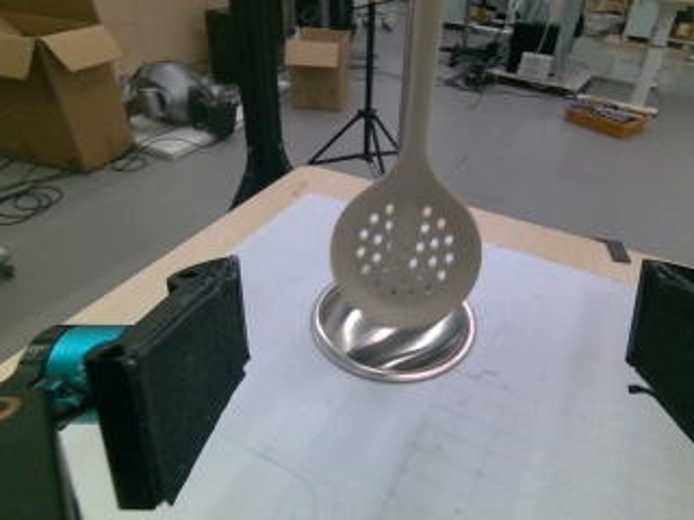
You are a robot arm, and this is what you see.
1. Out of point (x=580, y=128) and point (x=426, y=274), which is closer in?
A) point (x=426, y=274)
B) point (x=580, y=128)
A)
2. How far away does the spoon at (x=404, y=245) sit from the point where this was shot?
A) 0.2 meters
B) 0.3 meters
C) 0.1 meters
B)
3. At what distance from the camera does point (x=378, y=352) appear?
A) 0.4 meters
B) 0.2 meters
A)
